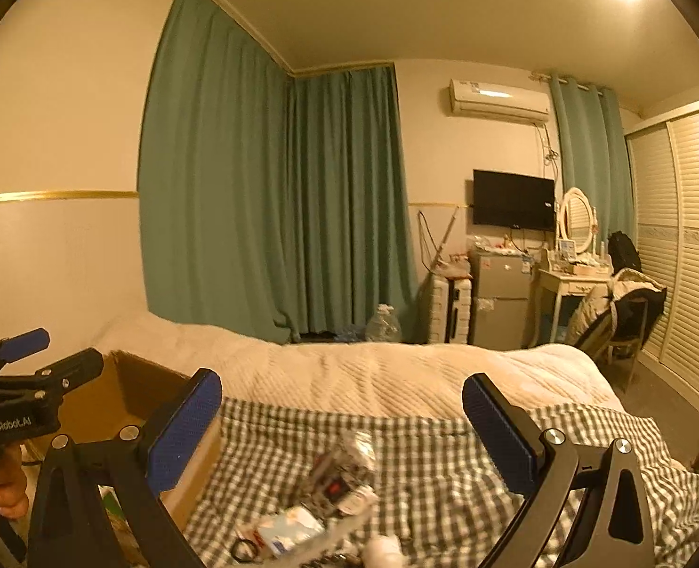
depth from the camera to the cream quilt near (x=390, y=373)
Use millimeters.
529 millimeters
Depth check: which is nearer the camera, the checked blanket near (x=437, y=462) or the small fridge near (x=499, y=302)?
the checked blanket
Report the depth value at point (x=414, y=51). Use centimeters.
176.9 centimeters
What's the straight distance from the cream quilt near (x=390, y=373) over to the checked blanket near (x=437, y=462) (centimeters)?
20.4 centimeters
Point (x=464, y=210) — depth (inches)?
81.9 inches
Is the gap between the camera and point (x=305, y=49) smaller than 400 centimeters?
yes
